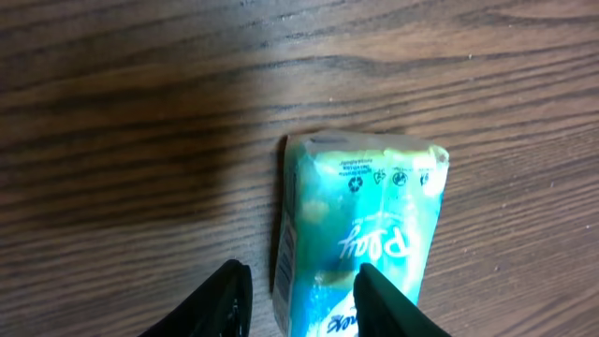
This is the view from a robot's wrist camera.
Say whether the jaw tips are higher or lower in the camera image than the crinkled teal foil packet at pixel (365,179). In the camera image, the jaw tips appear lower than the crinkled teal foil packet at pixel (365,179).
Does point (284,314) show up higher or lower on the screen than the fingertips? Point (284,314) is lower in the photo.
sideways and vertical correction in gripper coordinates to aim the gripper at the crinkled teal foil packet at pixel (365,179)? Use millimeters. In the gripper frame, pointing the fingers straight at the crinkled teal foil packet at pixel (365,179) calls for a shift of 20 millimeters to the right and 30 millimeters up.
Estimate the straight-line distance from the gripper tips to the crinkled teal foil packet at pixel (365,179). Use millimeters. Around 37 millimeters to the crinkled teal foil packet at pixel (365,179).
